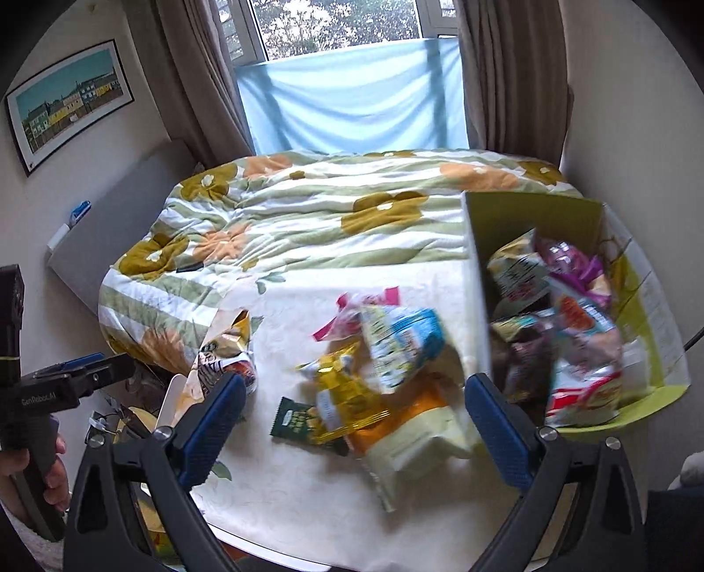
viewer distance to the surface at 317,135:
130 centimeters.
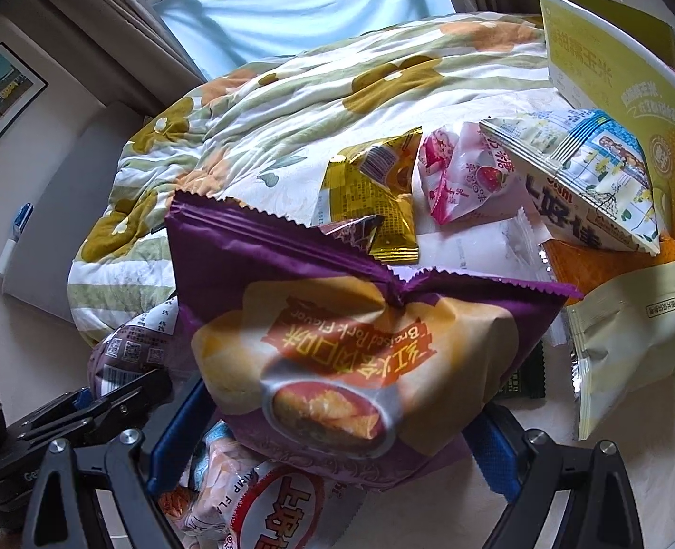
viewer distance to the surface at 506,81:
43 centimeters.
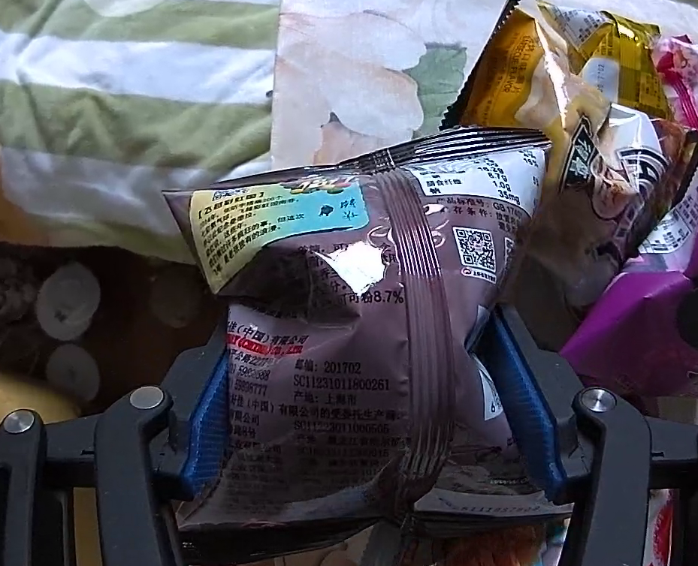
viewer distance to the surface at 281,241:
9 centimeters.
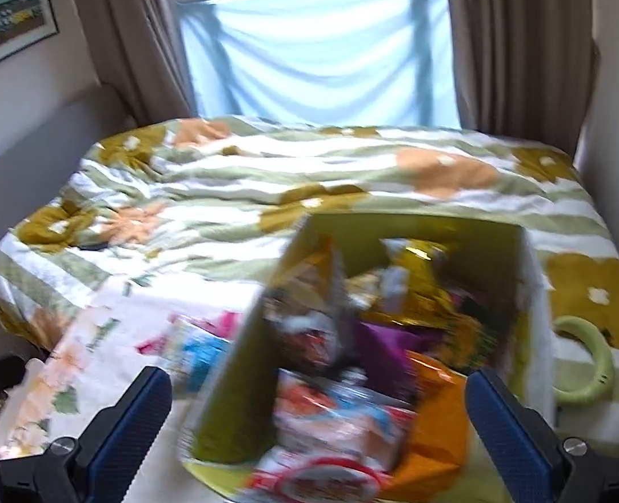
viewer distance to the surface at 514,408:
8 centimeters.
